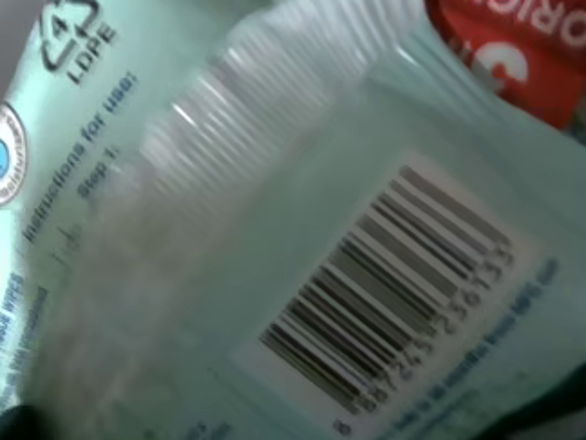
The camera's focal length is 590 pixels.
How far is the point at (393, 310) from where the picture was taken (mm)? 72
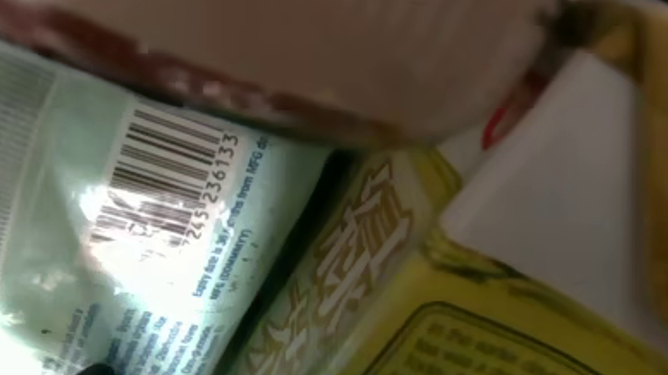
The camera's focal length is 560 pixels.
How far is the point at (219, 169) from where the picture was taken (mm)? 72
